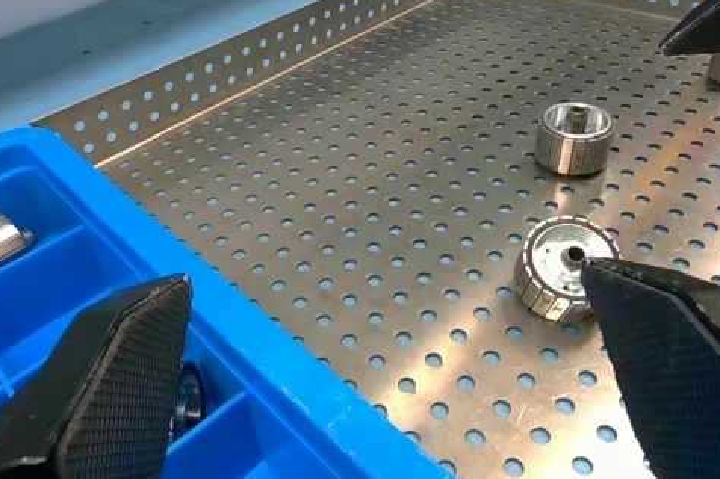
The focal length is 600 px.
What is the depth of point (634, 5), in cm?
44.0
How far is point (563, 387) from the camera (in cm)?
21.5
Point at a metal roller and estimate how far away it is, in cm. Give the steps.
Location: (575, 133)
Endpoints: (537, 139), (611, 139)
Size in the image = 611 - 537 = 74 px
Physical size: about 3.5 cm
Distance from the camera = focal length * physical size / size in the image = 600 * 3.5 / 74 = 28.4 cm
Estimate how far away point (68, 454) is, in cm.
6.1
